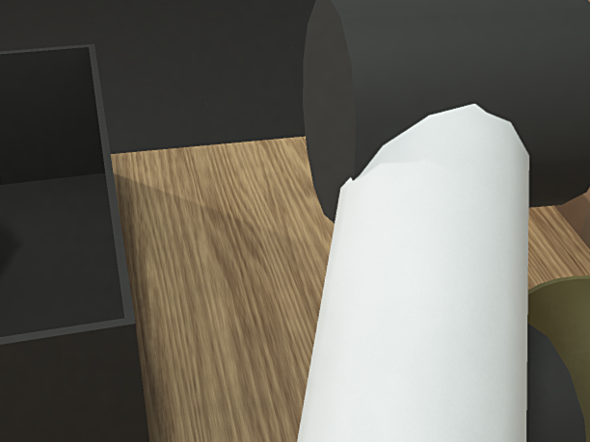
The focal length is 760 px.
Of pixel (583, 411) and pixel (568, 439), the one in front from the camera's view is pixel (568, 439).
In camera coordinates, pixel (215, 301) has a depth of 53 centimeters.
Measured from the camera, pixel (452, 373) is 21 centimeters away.
In camera coordinates, pixel (523, 80) has a depth of 26 centimeters.
Pixel (205, 293) sits 54 centimeters from the camera.
